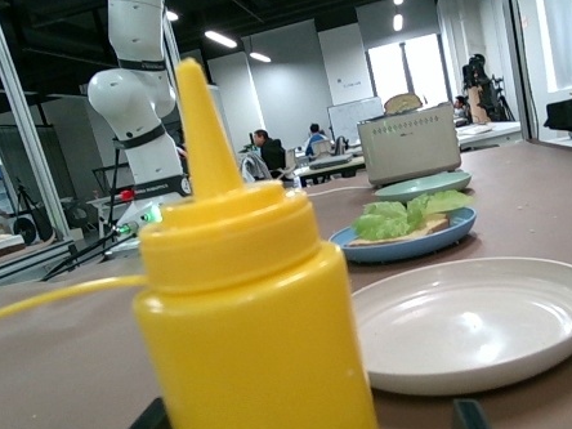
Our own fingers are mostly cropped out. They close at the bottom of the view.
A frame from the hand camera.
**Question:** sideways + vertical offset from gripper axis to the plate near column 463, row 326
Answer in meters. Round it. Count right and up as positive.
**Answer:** (+0.09, -0.03)

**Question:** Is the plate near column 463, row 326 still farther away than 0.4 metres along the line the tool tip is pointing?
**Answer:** no

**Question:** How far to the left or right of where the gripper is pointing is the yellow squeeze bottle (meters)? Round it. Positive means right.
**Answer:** -0.01

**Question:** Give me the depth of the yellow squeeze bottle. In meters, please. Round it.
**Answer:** 0.09

